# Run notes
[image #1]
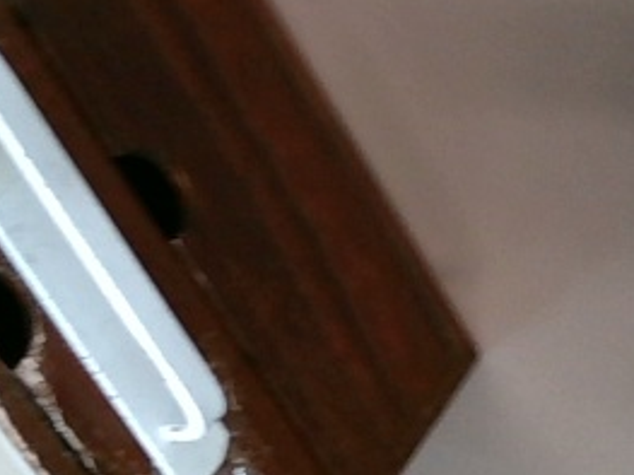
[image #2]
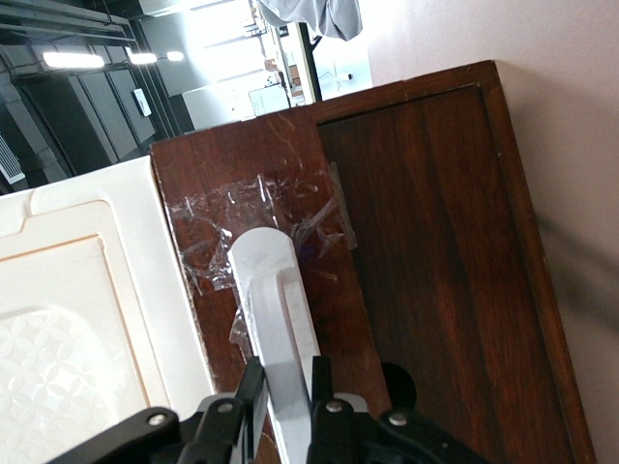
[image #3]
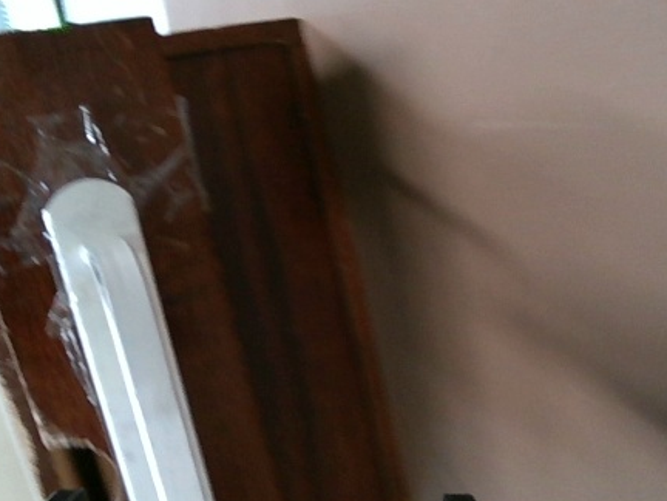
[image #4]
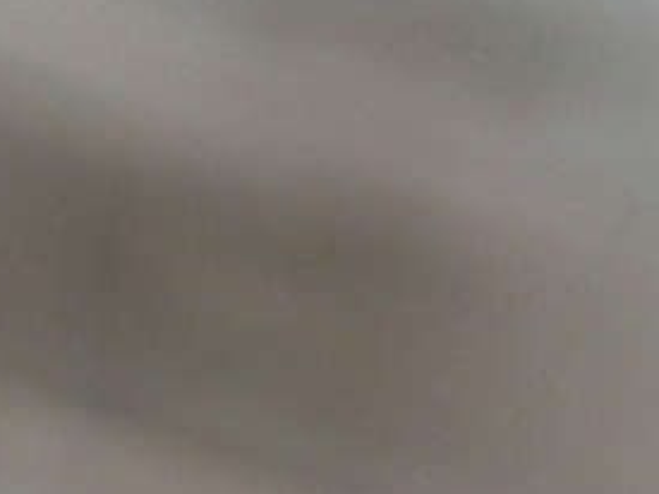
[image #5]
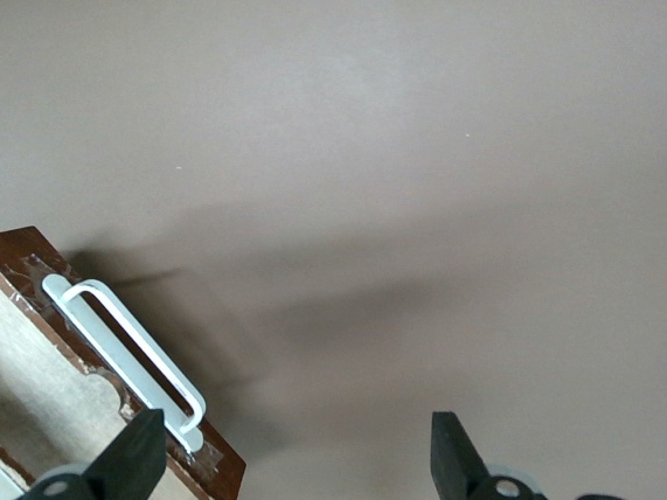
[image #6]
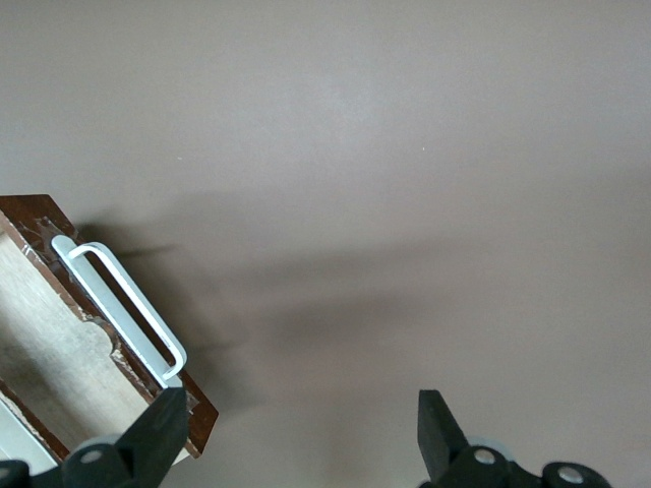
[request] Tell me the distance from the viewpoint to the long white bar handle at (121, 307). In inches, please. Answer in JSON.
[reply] {"result_in": 16.5}
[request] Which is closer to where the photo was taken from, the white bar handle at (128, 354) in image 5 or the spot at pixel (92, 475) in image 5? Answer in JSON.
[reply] {"result": "spot at pixel (92, 475) in image 5"}
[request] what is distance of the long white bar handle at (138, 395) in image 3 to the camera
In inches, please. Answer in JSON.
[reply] {"result_in": 7.8}
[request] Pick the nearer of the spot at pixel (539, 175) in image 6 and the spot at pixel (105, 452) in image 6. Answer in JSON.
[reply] {"result": "spot at pixel (105, 452) in image 6"}
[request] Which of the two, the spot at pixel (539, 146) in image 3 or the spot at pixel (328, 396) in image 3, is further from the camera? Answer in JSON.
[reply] {"result": "spot at pixel (328, 396) in image 3"}
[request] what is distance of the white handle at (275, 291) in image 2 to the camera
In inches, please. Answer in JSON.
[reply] {"result_in": 5.9}
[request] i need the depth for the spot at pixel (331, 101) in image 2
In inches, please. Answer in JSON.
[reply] {"result_in": 8.5}
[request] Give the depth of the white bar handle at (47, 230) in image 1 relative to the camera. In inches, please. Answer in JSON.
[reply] {"result_in": 12.9}
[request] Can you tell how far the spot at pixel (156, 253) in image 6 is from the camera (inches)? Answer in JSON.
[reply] {"result_in": 22.4}
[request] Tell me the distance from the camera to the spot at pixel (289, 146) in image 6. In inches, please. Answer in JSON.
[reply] {"result_in": 21.1}
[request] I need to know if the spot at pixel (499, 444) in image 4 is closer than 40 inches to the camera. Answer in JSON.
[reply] {"result": true}
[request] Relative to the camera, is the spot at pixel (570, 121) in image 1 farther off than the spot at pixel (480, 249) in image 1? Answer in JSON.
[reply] {"result": false}
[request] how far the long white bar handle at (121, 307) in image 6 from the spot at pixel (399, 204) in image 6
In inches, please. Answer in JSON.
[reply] {"result_in": 14.5}
